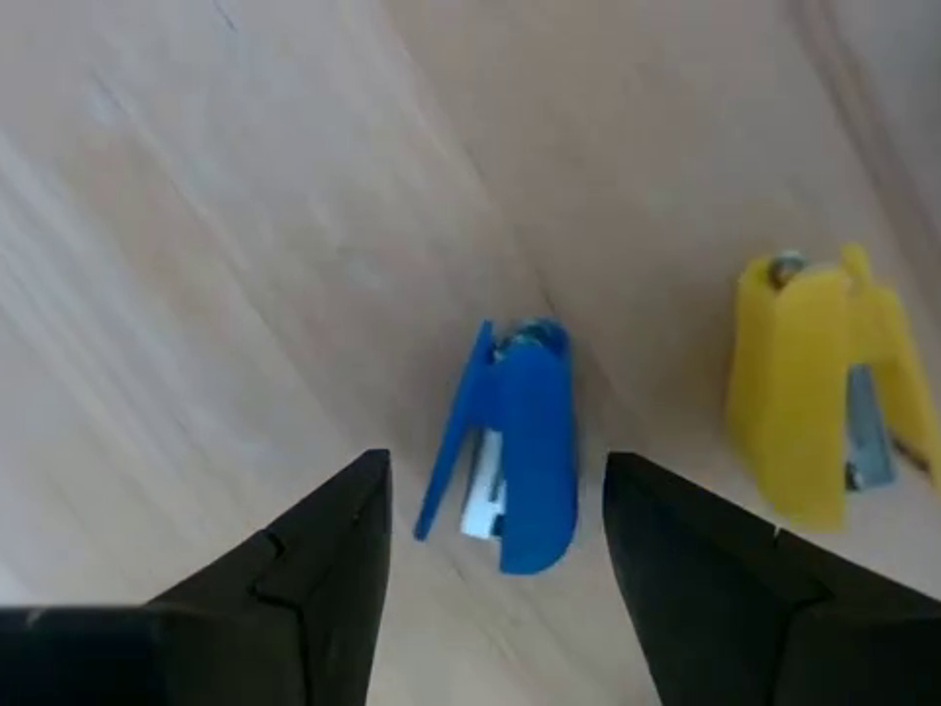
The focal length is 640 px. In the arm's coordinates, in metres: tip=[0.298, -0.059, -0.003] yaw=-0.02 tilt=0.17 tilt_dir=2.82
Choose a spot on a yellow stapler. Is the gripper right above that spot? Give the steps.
Yellow stapler: pixel (832, 404)
Where the gripper would land: (492, 470)
Offset right in the image ≈ 0.047 m
Offset up in the image ≈ 0.020 m
Image right, in the arm's axes = (cos(yaw), sin(yaw)) = (cos(-0.02), sin(-0.02)) = (1.000, -0.020)
Image up, in the arm's axes = (-sin(yaw), cos(yaw)) = (0.020, 1.000)
Move = offset right × image right + offset up × image up = 0.047 × (1.000, -0.020) + 0.020 × (0.020, 1.000) = (0.047, 0.019) m
Target = tip + move = (0.298, -0.059) + (0.047, 0.019) = (0.345, -0.040) m
Length of the move = √(0.047² + 0.019²) = 0.051 m
Lined up (within 0.02 m)? 0.051 ≥ 0.02, so no
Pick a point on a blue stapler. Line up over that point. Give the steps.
Blue stapler: pixel (514, 393)
Where the gripper would land: (492, 470)
Offset right in the image ≈ 0.004 m
Offset up in the image ≈ 0.017 m
Image right, in the arm's axes = (cos(yaw), sin(yaw)) = (cos(-0.02), sin(-0.02)) = (1.000, -0.020)
Image up, in the arm's axes = (-sin(yaw), cos(yaw)) = (0.020, 1.000)
Move = offset right × image right + offset up × image up = 0.004 × (1.000, -0.020) + 0.017 × (0.020, 1.000) = (0.004, 0.017) m
Target = tip + move = (0.298, -0.059) + (0.004, 0.017) = (0.302, -0.042) m
Length of the move = √(0.004² + 0.017²) = 0.017 m
Lined up before moving (within 0.02 m)? 0.017 < 0.02, so yes
